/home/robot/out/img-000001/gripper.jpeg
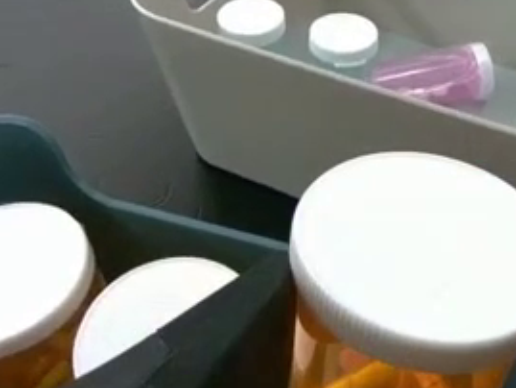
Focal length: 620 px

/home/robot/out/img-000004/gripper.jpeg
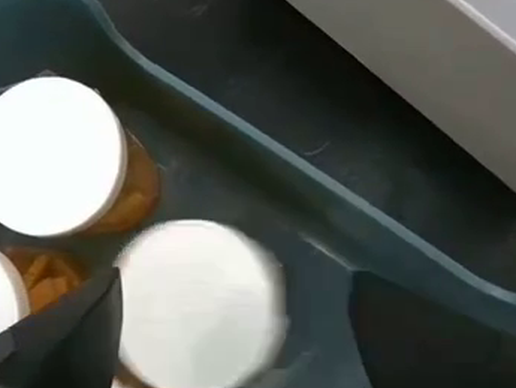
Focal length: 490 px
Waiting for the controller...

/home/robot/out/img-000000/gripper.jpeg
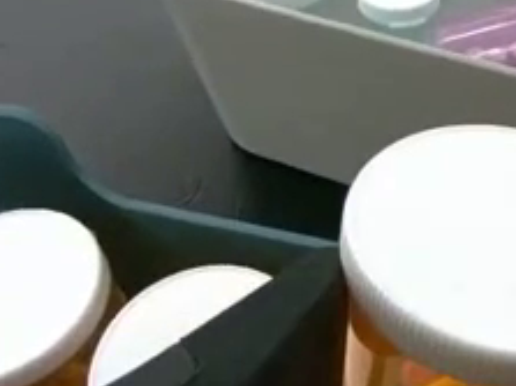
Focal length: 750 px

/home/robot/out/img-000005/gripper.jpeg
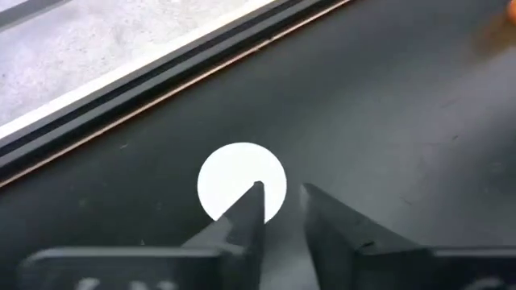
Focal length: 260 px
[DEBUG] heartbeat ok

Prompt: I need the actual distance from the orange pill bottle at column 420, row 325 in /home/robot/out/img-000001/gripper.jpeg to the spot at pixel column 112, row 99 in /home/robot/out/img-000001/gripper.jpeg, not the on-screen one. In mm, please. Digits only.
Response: 266

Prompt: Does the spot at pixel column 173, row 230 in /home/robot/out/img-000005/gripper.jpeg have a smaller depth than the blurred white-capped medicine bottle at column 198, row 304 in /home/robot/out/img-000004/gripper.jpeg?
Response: No

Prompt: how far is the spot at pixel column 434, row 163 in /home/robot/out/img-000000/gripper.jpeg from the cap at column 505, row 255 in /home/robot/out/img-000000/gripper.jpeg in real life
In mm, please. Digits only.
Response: 19

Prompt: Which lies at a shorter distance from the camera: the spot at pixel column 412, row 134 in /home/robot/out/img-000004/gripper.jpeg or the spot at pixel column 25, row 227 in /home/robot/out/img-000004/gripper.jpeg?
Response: spot at pixel column 25, row 227 in /home/robot/out/img-000004/gripper.jpeg

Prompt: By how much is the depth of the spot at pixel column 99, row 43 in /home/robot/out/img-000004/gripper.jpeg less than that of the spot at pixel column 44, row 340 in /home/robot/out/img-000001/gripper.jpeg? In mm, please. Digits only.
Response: 24

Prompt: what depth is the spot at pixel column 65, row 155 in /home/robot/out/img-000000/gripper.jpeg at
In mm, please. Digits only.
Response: 207

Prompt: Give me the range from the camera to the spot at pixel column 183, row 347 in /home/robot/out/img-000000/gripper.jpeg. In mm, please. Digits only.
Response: 79

